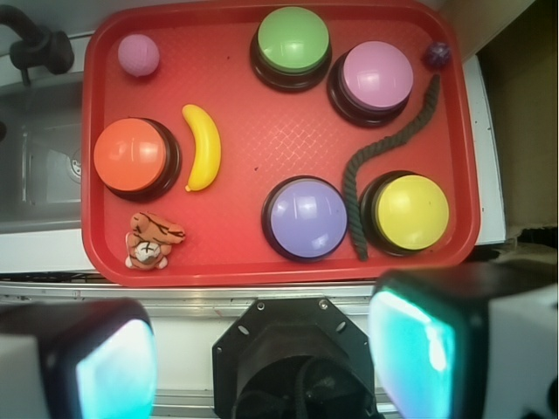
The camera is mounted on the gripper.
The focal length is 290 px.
### For the log: distance between the plush tiger at pixel [153, 241] and the small pink dimpled ball at pixel [138, 53]?
[1] 0.12 m
[2] 0.19 m
2

### For the log: distance between the spot at [182, 212] and the lavender-blue button at pixel [307, 216]?
[1] 0.01 m
[2] 0.03 m
[3] 0.06 m
[4] 0.13 m
4

### For the log: distance between the toy banana at pixel [202, 147] and the orange button at pixel [131, 156]?
[1] 0.14 m
[2] 0.07 m
[3] 0.30 m
[4] 0.64 m
2

### For the log: distance between the green button at pixel [294, 41] and the yellow button at pixel [410, 211]?
[1] 0.39 m
[2] 1.43 m
[3] 0.74 m
[4] 0.20 m
4

